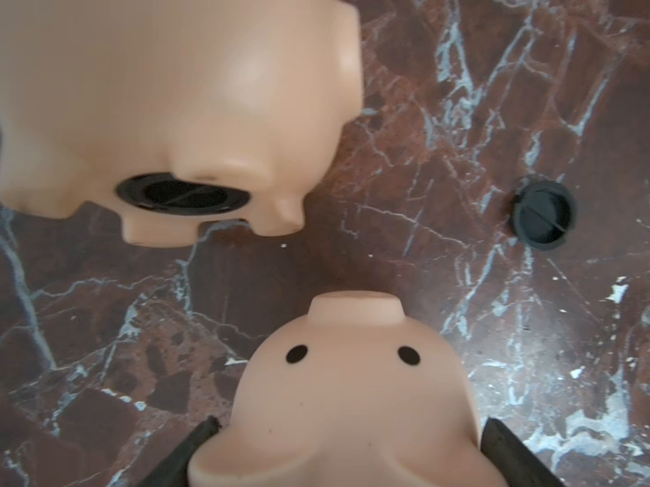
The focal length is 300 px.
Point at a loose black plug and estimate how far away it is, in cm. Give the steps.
Location: (543, 216)
Edges: (511, 209), (575, 220)
Span in the image = √((575 − 511)² + (220 − 209)²) = 65 px
True span ≈ 3.6 cm
Distance = focal length × true span ÷ span in the image = 300 × 3.6 ÷ 65 = 16.6 cm
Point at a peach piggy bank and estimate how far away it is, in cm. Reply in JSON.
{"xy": [356, 398], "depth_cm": 8.5}
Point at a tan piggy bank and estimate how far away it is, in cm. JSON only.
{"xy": [165, 93], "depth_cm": 7.3}
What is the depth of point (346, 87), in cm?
10.6
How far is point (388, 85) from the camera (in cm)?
16.8
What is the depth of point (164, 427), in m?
0.18
